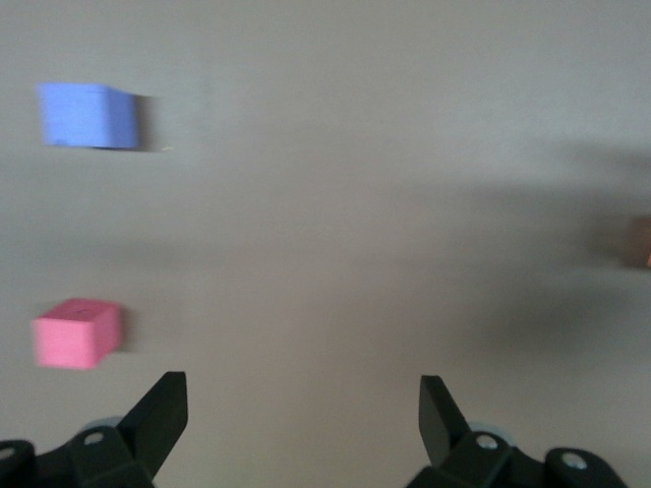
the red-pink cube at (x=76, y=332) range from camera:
441 millimeters
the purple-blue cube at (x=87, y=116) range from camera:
384 millimeters
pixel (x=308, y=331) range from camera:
504 millimeters
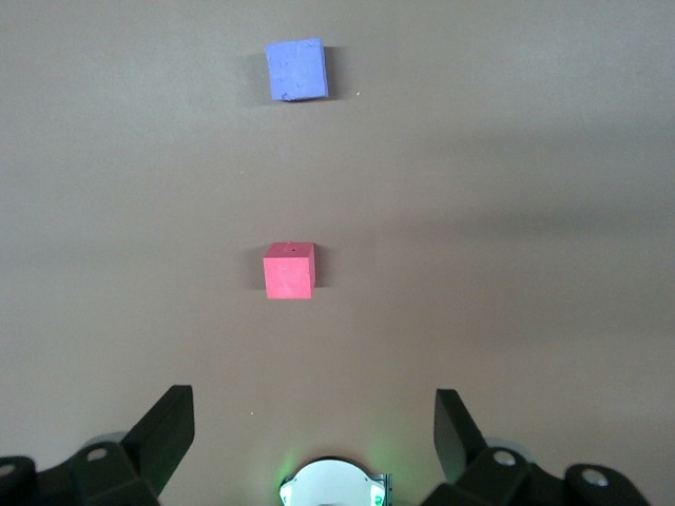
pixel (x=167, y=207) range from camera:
573 millimeters
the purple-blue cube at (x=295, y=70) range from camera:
453 millimeters
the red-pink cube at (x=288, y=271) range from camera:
538 millimeters
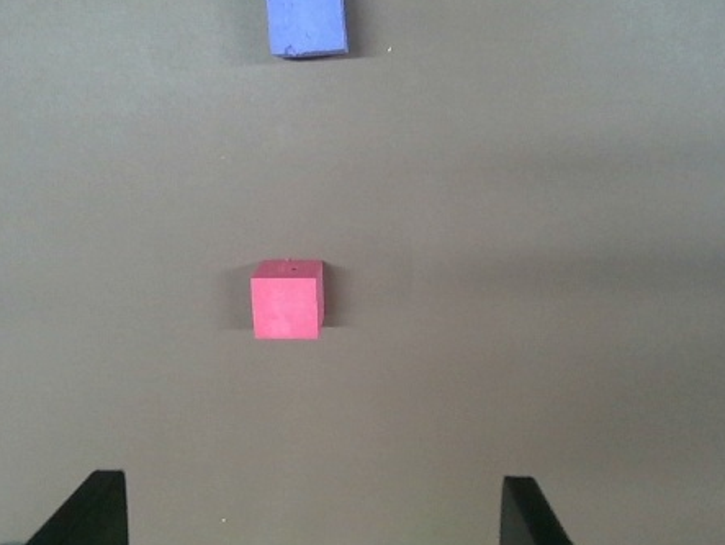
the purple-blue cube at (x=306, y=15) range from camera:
511 millimeters
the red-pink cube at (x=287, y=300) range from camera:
579 millimeters
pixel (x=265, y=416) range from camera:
676 millimeters
